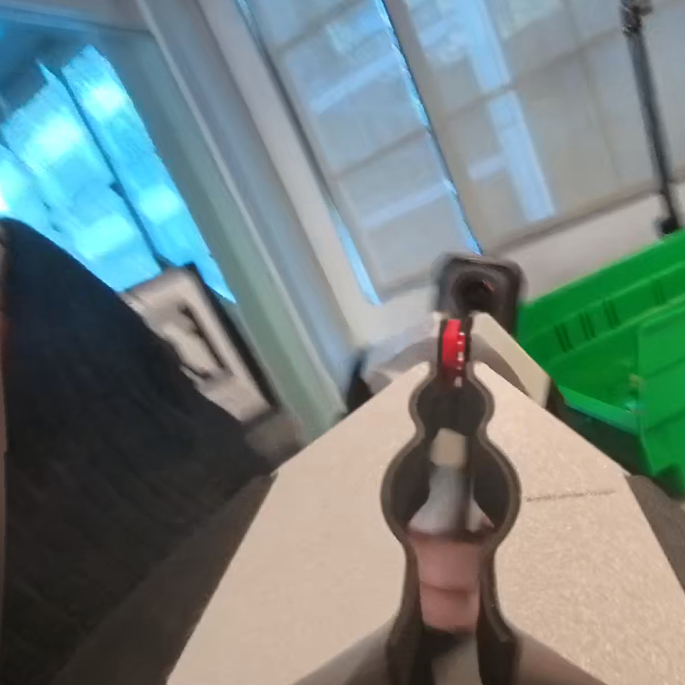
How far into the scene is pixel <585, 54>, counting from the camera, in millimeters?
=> ~2595 mm
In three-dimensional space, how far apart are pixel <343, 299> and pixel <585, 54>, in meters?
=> ~1.761 m
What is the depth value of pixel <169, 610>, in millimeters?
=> ~75 mm
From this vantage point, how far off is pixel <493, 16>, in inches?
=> ~108.8 in
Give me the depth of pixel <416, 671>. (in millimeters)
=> ~253 mm
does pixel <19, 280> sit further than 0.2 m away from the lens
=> yep
